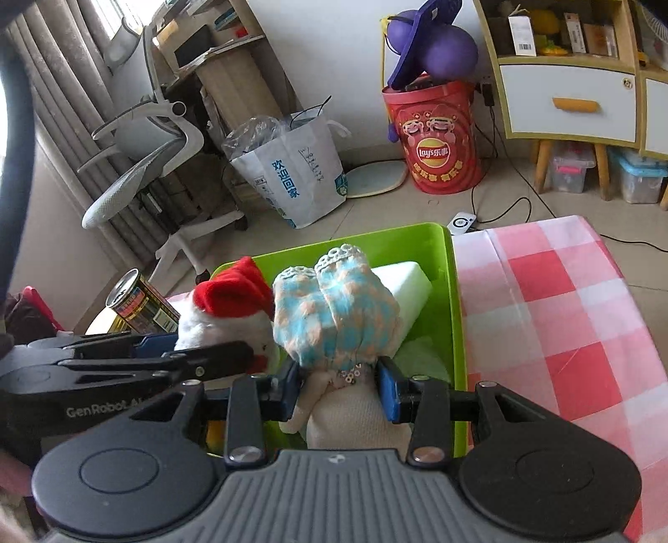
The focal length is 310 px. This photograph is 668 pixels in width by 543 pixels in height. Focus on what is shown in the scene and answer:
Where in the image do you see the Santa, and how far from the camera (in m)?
(228, 309), 0.172 m

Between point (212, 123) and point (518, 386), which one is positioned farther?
point (212, 123)

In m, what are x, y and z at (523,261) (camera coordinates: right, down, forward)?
(0.182, -0.029, 0.263)

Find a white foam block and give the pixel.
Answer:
[407, 282]

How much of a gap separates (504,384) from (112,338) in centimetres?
27.7

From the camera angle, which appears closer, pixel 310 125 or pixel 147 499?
pixel 147 499

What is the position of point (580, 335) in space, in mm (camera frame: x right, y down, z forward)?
(196, 36, 191)

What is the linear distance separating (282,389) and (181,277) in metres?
1.311

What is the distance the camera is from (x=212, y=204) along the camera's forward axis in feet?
5.227

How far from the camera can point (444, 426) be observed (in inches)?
2.63

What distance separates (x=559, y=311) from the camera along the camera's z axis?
0.213 meters

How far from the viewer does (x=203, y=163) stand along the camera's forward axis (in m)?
1.524

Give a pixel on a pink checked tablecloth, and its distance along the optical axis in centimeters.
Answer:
(555, 318), 21.1 centimeters

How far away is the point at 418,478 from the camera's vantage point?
0.050 m

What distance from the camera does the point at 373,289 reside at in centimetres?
13.8

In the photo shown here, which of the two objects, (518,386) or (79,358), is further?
(518,386)

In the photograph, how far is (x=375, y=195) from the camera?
1050 mm

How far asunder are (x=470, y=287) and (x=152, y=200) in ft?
4.097

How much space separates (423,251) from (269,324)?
0.151m

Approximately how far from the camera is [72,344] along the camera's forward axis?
0.481 feet
